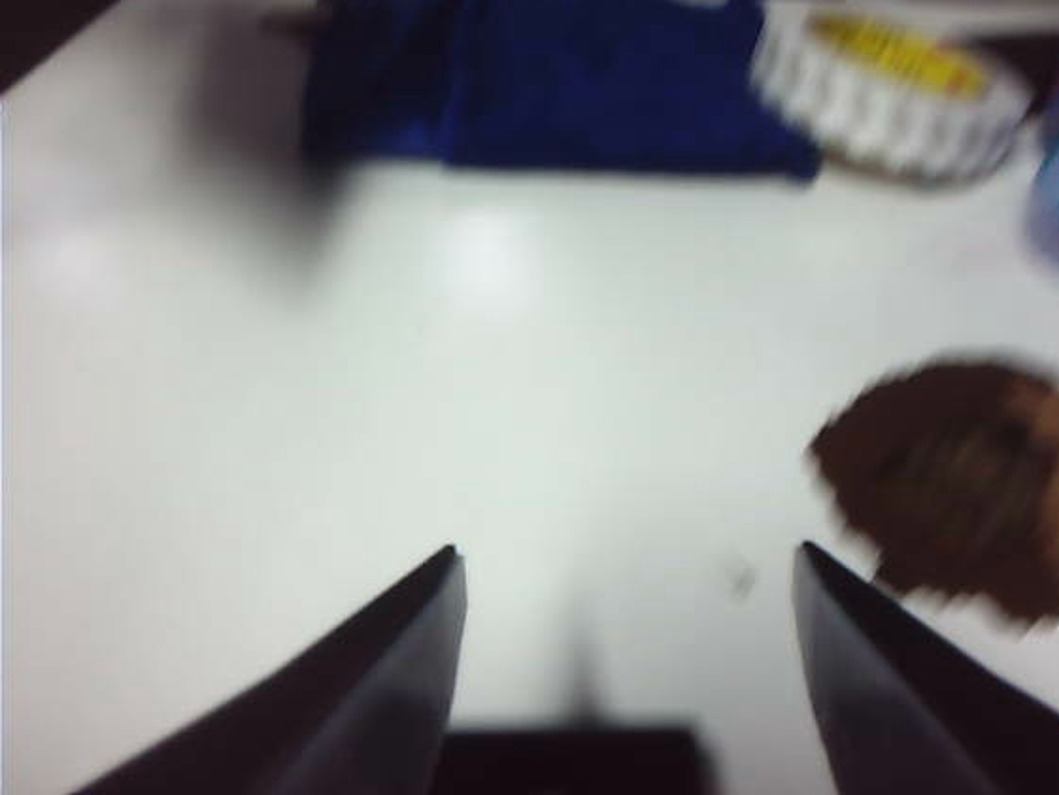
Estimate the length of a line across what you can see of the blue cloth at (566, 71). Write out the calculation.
Actual size ≈ 19.4 cm
Edge pixels: (313, 60), (748, 80)
Apparent size = √((748 - 313)² + (80 - 60)²) = 435 px
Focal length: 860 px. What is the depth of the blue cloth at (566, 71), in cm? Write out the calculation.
Distance = focal length × actual size / apparent size = 860 × 19.4 / 435 = 38.4 cm
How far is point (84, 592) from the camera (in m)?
0.185
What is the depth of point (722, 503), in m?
0.219
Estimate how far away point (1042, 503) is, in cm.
23.0
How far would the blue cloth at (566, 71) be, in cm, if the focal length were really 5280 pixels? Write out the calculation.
Distance = focal length × actual size / apparent size = 5280 × 19.4 / 435 = 235.5 cm
